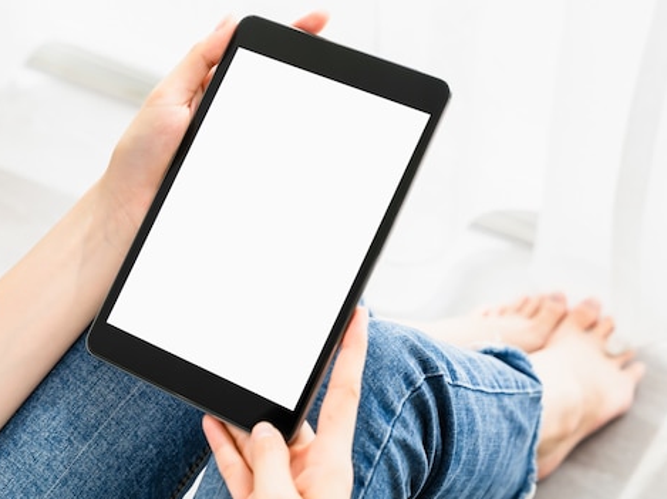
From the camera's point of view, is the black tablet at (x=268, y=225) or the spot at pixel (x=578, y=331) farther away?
the spot at pixel (x=578, y=331)
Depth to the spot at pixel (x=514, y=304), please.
117.8 cm
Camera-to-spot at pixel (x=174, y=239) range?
82.4 cm
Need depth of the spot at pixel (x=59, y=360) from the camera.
86.3 cm
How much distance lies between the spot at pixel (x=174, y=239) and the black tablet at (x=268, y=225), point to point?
4.9 cm
